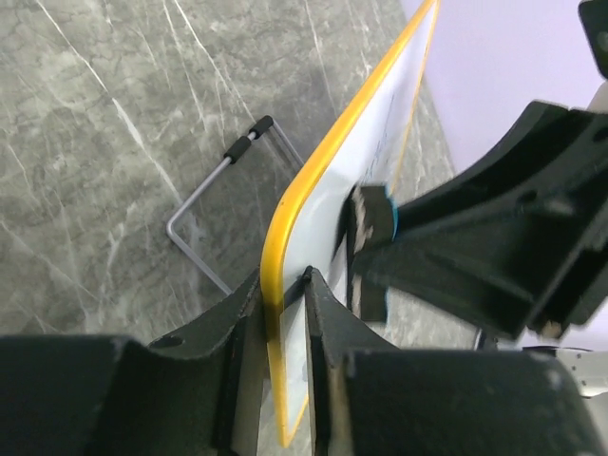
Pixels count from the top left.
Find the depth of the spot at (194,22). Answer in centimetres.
That's 28.8 cm.
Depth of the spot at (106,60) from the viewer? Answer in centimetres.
Somewhere near 22.8 cm.
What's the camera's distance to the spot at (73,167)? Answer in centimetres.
I'd estimate 20.3 cm.
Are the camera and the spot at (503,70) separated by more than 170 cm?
no
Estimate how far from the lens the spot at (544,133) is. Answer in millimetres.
The camera is 177 mm from the spot at (544,133).
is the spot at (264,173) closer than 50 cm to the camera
yes
